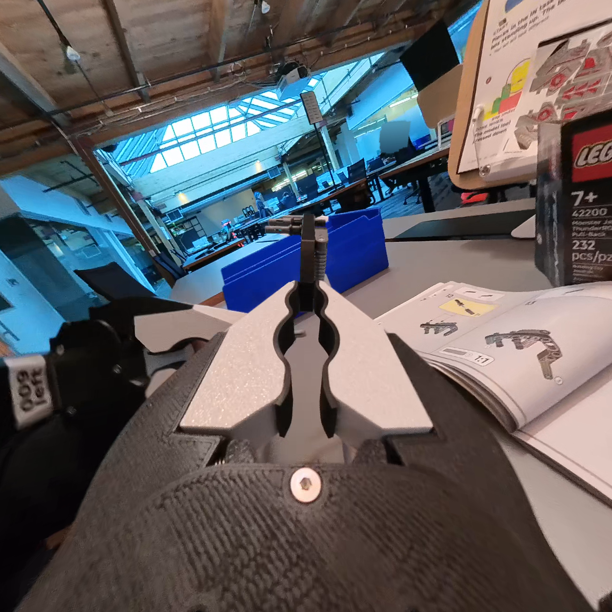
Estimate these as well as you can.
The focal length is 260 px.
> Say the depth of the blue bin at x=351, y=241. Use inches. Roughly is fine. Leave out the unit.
16
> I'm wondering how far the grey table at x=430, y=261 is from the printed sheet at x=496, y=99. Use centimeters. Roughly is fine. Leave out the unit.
20
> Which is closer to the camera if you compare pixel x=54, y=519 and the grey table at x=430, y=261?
pixel x=54, y=519
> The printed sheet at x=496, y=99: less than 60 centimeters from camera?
yes
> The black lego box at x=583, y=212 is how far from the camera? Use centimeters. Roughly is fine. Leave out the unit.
18
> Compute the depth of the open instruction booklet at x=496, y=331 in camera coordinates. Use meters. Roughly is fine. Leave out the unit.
0.19
